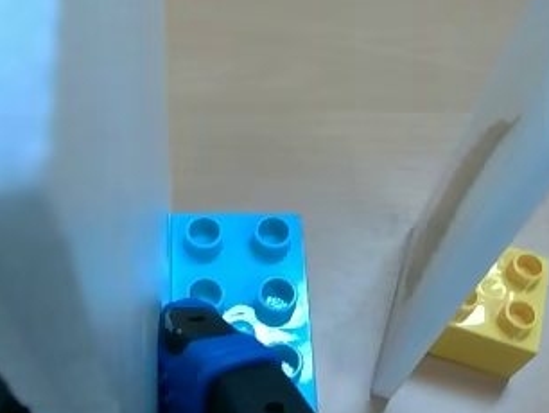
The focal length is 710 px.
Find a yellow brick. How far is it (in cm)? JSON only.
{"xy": [492, 309], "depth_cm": 19.9}
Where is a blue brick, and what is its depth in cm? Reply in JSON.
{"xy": [239, 284], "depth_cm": 16.3}
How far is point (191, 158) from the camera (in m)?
0.253
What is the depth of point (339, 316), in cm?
22.6
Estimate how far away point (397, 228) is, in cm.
24.2
